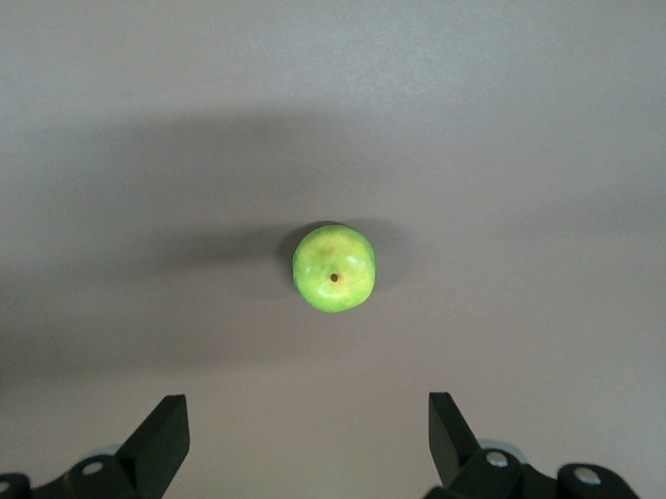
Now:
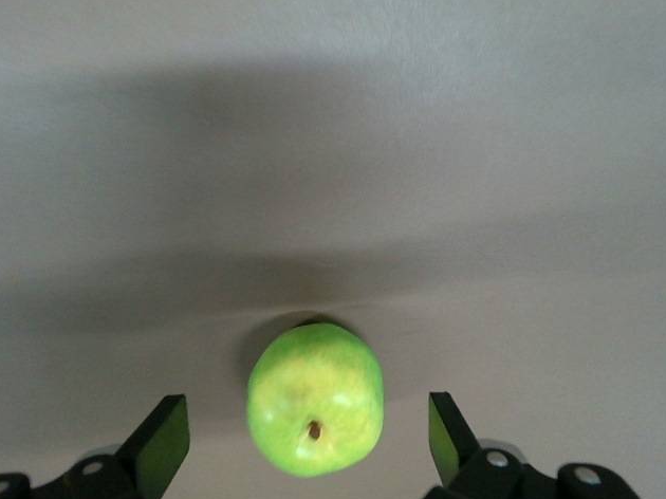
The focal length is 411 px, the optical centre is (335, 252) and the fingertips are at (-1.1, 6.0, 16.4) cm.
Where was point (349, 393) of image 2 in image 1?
[356, 253]
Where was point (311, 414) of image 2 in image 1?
[333, 264]
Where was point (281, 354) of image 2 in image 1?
[316, 234]
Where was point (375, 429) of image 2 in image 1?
[371, 277]
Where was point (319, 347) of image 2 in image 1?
[338, 229]
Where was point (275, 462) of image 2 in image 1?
[309, 298]
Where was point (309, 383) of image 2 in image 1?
[333, 245]
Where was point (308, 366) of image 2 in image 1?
[332, 237]
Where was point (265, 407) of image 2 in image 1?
[307, 260]
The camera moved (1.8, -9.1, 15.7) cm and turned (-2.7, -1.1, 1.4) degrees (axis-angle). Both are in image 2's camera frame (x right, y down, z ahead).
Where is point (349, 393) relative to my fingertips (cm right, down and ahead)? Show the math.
In image 1: (356, 253)
Lens distortion: small
With the camera's turn undone = (356, 253) rotated by (2.7, 1.1, -1.4) degrees = (364, 233)
Parallax in y = 233 - 393 = -160 px
Pixels from centre = 233 - 252 = -19 px
Depth = (focal length · move down - pixels from centre · move ahead) / parallax = (411 · (-9.1) - (-19) · 15.7) / (-160) = (-3740.1 - (-298.3)) / (-160) = -3441.8 / (-160) = 21.5 cm
Right of the camera = (x - centre x) · depth / focal length = (349 - 335) · 21.5 / 411 = 0.7 cm
Down from the camera = (y - centre y) · depth / focal length = (393 - 252) · 21.5 / 411 = 7.4 cm
From the fingertips = (right, down, depth) - fingertips = (0.7, 7.4, 21.5) - (-1.1, 6.0, 16.4) = (1.8, 1.4, 5.1) cm
Is that point where the fingertips would close? no
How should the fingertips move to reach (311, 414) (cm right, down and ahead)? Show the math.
In image 1: (333, 264)
Lens distortion: small
With the camera's turn undone = (333, 264) rotated by (2.7, 1.1, -1.4) degrees = (341, 245)
Parallax in y = 245 - 414 = -169 px
Pixels from centre = 245 - 252 = -7 px
Depth = (focal length · move down - pixels from centre · move ahead) / parallax = (411 · (-9.1) - (-7) · 15.7) / (-169) = (-3740.1 - (-109.9)) / (-169) = -3630.2 / (-169) = 21.5 cm
Right of the camera = (x - centre x) · depth / focal length = (311 - 335) · 21.5 / 411 = -1.3 cm
Down from the camera = (y - centre y) · depth / focal length = (414 - 252) · 21.5 / 411 = 8.5 cm
From the fingertips = (right, down, depth) - fingertips = (-1.3, 8.5, 21.5) - (-1.1, 6.0, 16.4) = (-0.2, 2.5, 5.1) cm
Is that point where the fingertips would close? no
